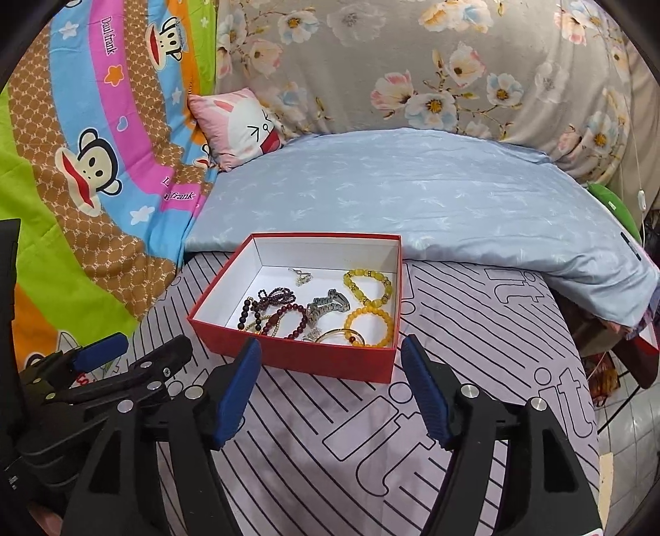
Q: What's the distance from my viewpoint to pixel (470, 226)? (in centimetres) Say it as you would aloud.
A: Forty centimetres.
Q: Compare the depth of pixel (236, 268) and pixel (257, 262). Which is farther?
A: Pixel (257, 262).
Q: Judging from the image, how far is pixel (343, 264) from pixel (257, 262)? (in centimetres) Say it as you would aloud.
A: Fourteen centimetres.
Q: Could you check which is nearer to the camera, pixel (343, 264) or pixel (187, 241)?
A: Pixel (343, 264).
Q: Pixel (327, 243) is how far from the camera? (in centimetres) Say it as you would aloud.
A: Thirty-seven centimetres.
Q: What is the direct line distance between pixel (327, 243) and pixel (271, 162)? (in centimetres) Say it as you would aloud.
A: Fifty-nine centimetres.
